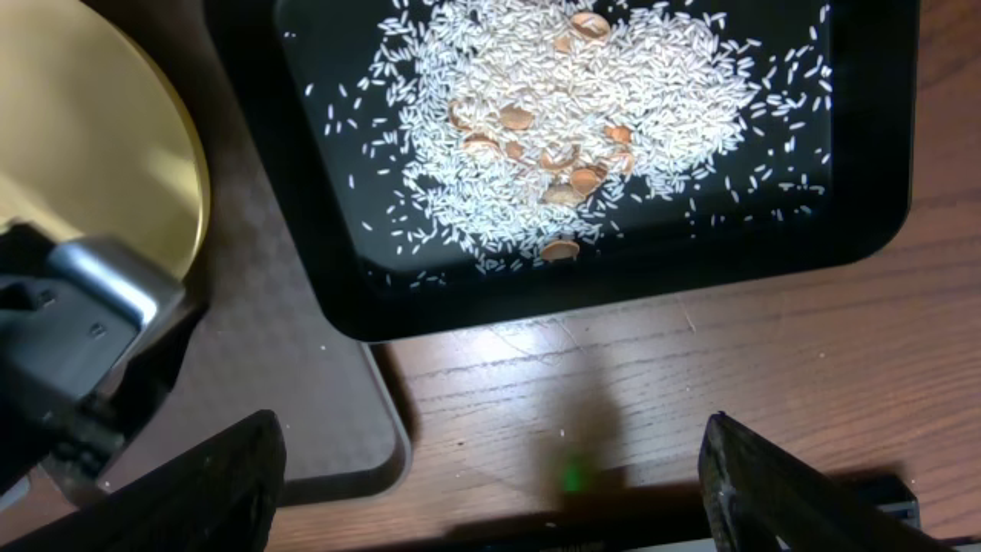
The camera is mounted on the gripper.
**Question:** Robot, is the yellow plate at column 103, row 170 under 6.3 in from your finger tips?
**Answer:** No.

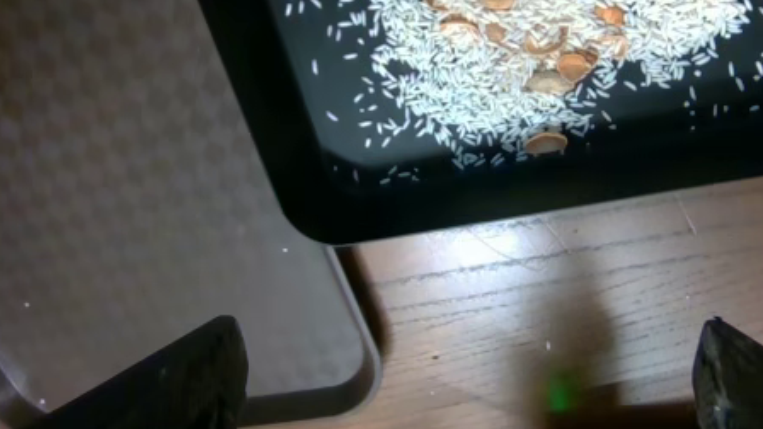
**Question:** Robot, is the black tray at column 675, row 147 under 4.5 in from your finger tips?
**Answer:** No.

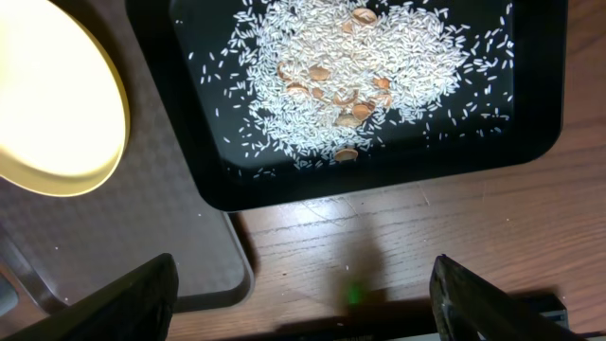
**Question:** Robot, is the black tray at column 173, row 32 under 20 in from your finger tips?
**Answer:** Yes.

